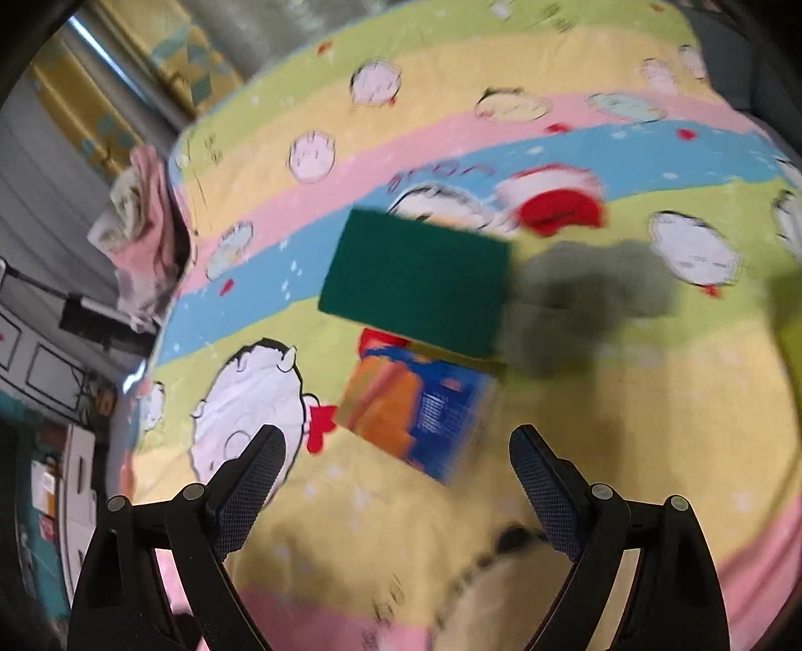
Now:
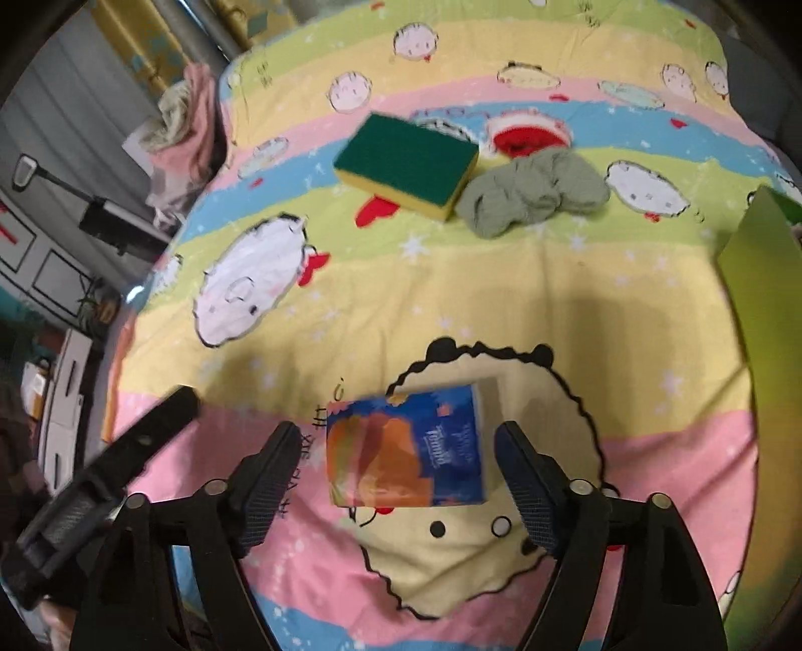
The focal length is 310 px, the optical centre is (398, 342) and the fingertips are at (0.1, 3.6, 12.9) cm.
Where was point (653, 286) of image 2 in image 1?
[725, 394]
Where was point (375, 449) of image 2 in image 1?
out of view
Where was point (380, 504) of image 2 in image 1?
out of view
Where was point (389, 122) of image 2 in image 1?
[381, 224]
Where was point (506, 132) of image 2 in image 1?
[528, 203]
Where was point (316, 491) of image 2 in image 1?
out of view
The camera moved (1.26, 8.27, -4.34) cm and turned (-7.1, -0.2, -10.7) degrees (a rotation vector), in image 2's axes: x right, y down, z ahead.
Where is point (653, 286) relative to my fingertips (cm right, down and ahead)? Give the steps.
Same point in image 1: (725, 394)
Lens distortion: too large to triangulate
Depth ~ 13.8 cm
Right of the camera ~ 15.5 cm
Down from the camera ~ -3.4 cm
Offset = (right, down, depth) - fingertips = (15.5, -3.4, 13.8) - (0.1, 3.6, 12.9) = (15.4, -7.0, 0.9) cm
Would the fingertips close on that exact spot? no
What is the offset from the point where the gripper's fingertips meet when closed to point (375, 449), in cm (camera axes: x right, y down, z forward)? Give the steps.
Same point in image 1: out of view, so can't triangulate
Depth ~ 12.9 cm
Right of the camera ~ -1.0 cm
Down from the camera ~ 4.7 cm
Offset = (right, down, depth) - fingertips = (-1.0, 4.7, 12.9) - (0.1, 3.6, 12.9) = (-1.1, 1.1, 0.0) cm
Would the fingertips close on that exact spot? yes
